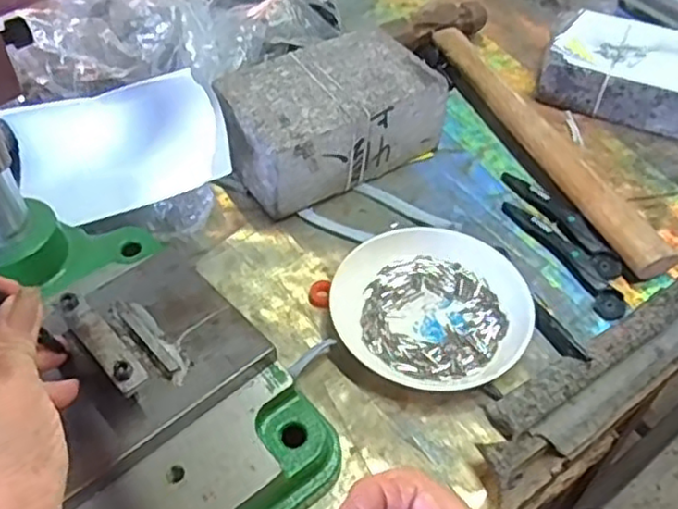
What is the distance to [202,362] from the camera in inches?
13.83

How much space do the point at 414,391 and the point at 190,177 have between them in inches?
7.74

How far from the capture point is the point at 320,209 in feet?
1.630

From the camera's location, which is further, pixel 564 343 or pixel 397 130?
pixel 397 130

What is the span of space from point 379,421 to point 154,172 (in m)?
0.216

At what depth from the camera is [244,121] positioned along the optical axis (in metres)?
0.466

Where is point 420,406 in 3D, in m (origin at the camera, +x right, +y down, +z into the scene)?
(0.046, 0.085, 0.391)

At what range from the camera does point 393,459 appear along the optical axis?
371 millimetres

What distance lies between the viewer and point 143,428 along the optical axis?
1.077 ft

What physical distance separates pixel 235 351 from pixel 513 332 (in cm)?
16.8

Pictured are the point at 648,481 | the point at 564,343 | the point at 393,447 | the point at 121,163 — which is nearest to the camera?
the point at 393,447

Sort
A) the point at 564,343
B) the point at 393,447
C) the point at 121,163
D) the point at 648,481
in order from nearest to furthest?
1. the point at 393,447
2. the point at 564,343
3. the point at 121,163
4. the point at 648,481

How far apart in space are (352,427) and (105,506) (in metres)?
0.137

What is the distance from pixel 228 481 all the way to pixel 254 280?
15.6 cm

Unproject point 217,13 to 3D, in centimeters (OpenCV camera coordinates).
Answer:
(-9.7, -19.2, 54.8)

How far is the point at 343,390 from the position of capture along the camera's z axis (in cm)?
40.0

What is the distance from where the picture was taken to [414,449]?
0.374 m

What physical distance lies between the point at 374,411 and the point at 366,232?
137mm

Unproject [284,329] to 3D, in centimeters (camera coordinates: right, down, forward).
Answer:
(-3.4, 4.7, 42.9)

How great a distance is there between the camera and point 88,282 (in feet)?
1.329

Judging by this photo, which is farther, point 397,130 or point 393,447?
point 397,130

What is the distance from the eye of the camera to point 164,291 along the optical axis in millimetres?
381

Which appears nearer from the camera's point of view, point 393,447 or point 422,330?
point 393,447
